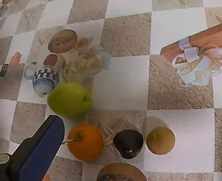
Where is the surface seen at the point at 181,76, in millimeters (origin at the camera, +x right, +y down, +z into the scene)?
(70, -13, 186)

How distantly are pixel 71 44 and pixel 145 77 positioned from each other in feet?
0.388

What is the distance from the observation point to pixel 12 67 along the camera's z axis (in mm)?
302

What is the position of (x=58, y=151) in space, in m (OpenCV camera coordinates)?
(-0.063, 0.072, 0.217)

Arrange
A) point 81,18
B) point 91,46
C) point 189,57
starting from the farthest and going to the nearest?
point 81,18 → point 91,46 → point 189,57

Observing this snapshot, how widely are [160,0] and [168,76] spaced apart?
0.105m

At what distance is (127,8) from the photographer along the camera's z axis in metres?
0.241

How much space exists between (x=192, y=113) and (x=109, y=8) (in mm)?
178

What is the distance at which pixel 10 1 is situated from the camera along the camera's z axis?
402mm

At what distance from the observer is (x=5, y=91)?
291 mm

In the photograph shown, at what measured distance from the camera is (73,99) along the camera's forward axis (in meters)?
0.193

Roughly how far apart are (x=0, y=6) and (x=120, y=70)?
1.354 feet

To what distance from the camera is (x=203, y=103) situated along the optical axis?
169mm

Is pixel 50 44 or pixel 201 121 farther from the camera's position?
pixel 50 44

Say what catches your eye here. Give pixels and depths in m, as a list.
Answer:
- small brown fruit (160, 140): 0.157 m
- dark plum (128, 143): 0.168 m
- green pear (70, 100): 0.194 m

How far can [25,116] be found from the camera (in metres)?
0.256

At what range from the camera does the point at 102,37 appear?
0.242m

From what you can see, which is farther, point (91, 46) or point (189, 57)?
point (91, 46)
